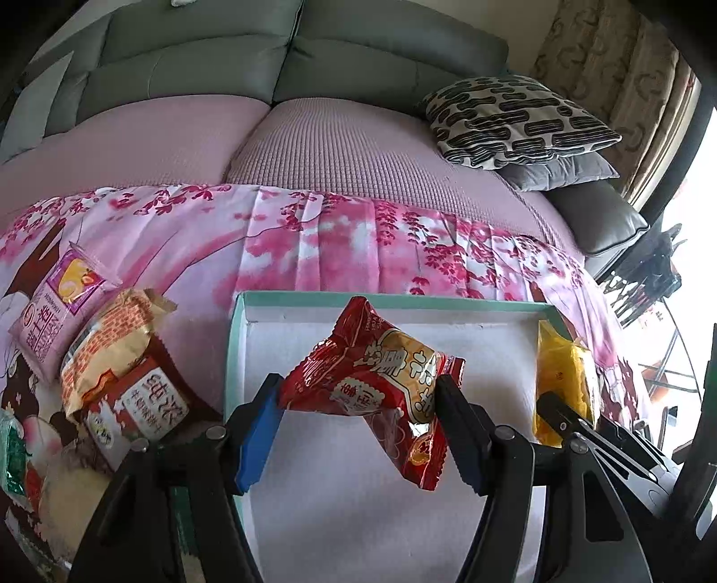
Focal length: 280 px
Of the point at <521, 269> and the red snack packet near <382, 385>, the one with the larger depth is the point at <521, 269>.
The distance from the camera to the patterned cushion near <515, 116> comes out to 37.0 cm.
The teal-rimmed tray near <233, 340> has a depth from the camera of 13.7 cm.
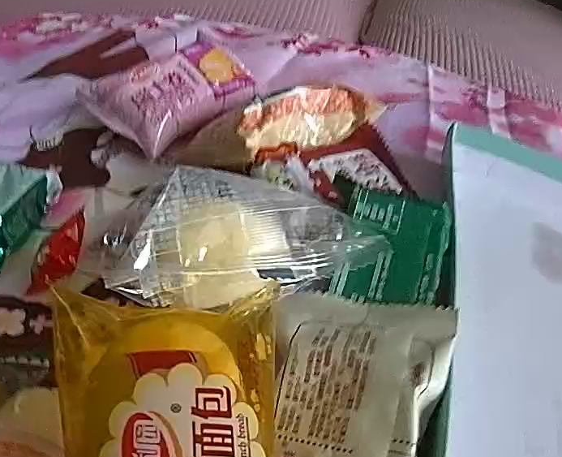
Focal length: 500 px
Of the point at <157, 380> and the pink packet near <157, 99>, the one with the larger depth is the pink packet near <157, 99>.
The distance from the camera to the green packet near <392, 260> comes out to 18.5 cm.
The white packet near <353, 421> has a depth from the camera of 13.8 cm.
